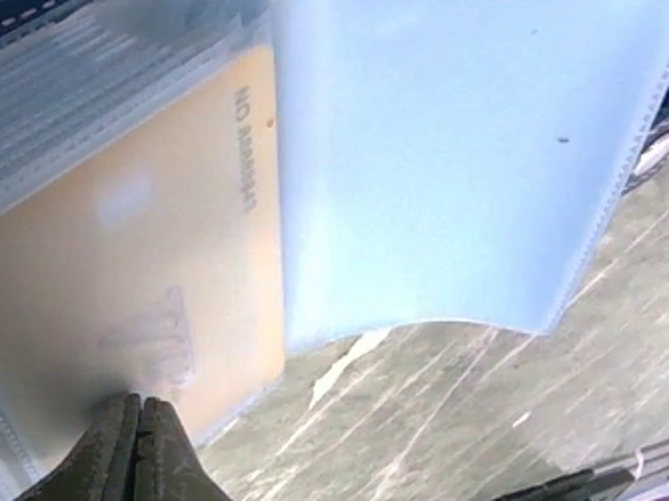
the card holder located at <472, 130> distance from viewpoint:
14.3 centimeters
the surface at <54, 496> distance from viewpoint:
9.2 centimeters
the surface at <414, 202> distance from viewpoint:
15.4 centimeters
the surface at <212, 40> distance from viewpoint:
11.1 centimeters
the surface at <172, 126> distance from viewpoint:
11.1 centimeters
